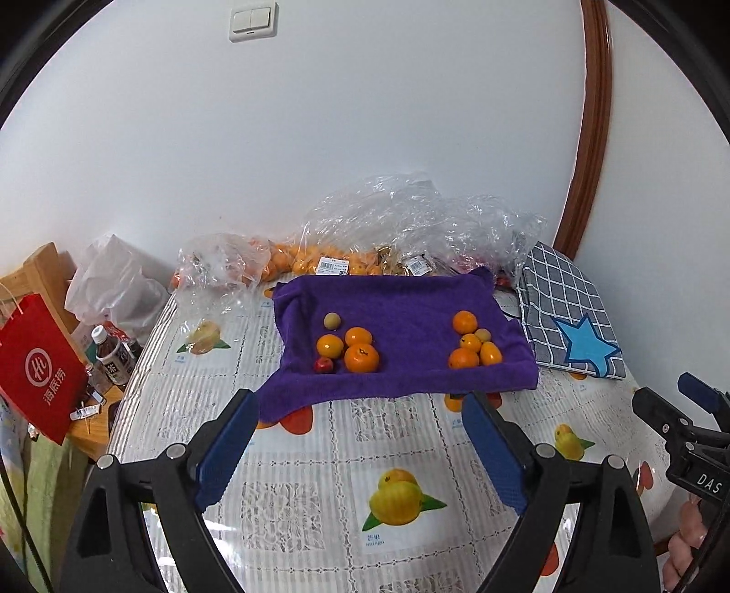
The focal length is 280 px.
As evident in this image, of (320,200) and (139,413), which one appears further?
(320,200)

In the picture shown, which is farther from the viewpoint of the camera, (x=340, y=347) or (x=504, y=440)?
(x=340, y=347)

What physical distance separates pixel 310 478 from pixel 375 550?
10.1cm

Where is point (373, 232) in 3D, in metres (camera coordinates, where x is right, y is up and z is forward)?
(0.026, 0.165, 0.534)

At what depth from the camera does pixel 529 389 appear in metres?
0.342

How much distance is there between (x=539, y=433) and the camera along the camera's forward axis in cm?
29.1

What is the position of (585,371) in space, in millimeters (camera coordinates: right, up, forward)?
(373, -92, 349)

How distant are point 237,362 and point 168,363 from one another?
0.113 metres

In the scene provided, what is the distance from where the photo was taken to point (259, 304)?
0.452 m

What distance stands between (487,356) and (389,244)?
291 millimetres

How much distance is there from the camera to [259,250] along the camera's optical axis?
0.486 meters

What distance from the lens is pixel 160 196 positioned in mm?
459

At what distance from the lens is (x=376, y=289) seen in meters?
0.477

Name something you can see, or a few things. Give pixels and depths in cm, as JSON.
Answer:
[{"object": "bench", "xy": [320, 456], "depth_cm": 27.1}, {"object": "purple towel", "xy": [402, 310], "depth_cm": 45.7}]

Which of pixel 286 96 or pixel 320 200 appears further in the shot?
pixel 320 200

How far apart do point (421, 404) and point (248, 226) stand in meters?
0.484

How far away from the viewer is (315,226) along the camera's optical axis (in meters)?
0.517

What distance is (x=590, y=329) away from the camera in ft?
1.349
